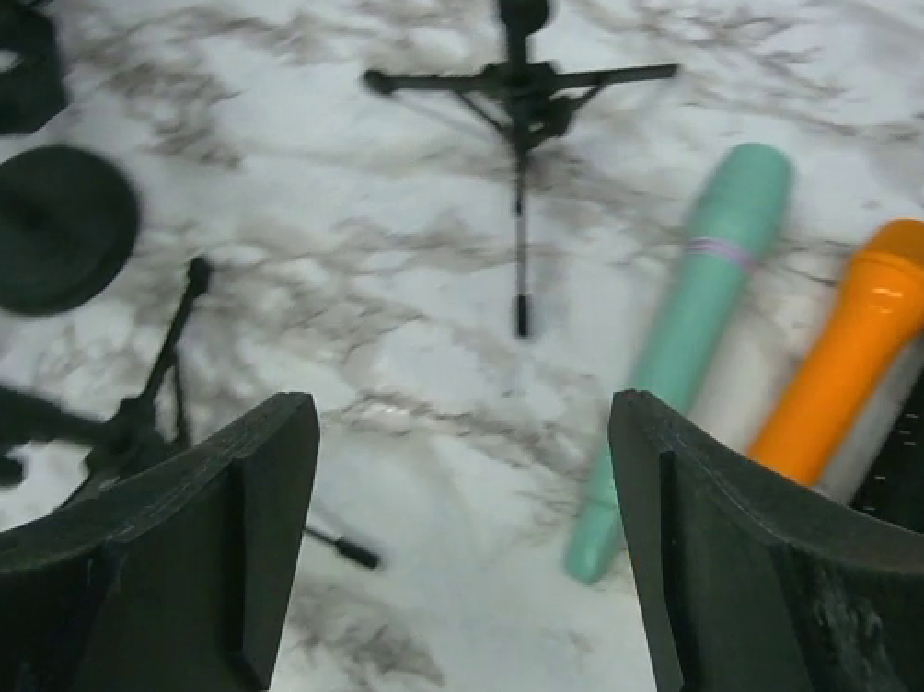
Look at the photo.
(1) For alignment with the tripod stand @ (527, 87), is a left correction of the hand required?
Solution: no
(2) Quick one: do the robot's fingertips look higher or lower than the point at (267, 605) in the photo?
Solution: higher
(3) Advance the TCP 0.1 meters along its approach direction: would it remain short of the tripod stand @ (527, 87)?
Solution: yes
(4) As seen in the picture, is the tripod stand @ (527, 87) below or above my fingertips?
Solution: above
